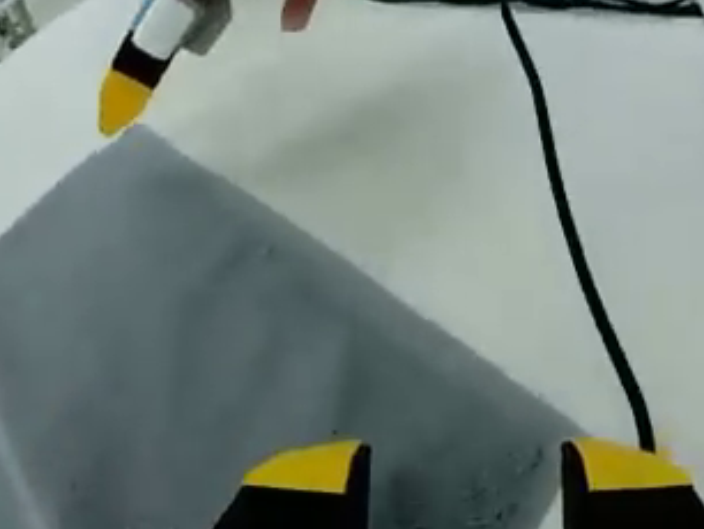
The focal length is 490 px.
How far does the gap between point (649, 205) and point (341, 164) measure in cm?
14.3

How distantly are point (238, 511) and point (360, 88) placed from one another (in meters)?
0.243

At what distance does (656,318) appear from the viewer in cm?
14.5

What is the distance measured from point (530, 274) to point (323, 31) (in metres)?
0.264

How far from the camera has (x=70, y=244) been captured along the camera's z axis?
0.844ft

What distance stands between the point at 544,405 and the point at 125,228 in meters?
0.224

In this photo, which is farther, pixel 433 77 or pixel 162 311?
pixel 433 77

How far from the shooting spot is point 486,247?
0.183 m

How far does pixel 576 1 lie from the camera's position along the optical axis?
11.25 inches

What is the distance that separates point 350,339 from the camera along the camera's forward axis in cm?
17.4

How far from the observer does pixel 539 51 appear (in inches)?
10.27

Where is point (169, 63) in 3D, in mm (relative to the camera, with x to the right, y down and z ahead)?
(-95, -93, 214)

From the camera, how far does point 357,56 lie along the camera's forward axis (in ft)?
0.991

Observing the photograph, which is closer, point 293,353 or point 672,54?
point 293,353

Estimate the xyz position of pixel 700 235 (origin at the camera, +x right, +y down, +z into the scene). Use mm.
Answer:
(137, -10, 158)

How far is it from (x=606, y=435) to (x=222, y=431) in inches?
5.03

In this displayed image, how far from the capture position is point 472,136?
8.85 inches

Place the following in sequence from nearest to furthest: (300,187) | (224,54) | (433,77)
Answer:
(300,187), (433,77), (224,54)

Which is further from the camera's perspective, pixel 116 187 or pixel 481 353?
pixel 116 187

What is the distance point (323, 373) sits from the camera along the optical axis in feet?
0.551

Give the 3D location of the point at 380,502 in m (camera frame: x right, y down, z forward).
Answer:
(0.005, 0.072, 0.136)

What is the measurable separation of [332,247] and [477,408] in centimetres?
9.0

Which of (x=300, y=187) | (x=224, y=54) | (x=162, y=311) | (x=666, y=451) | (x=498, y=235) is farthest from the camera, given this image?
(x=224, y=54)
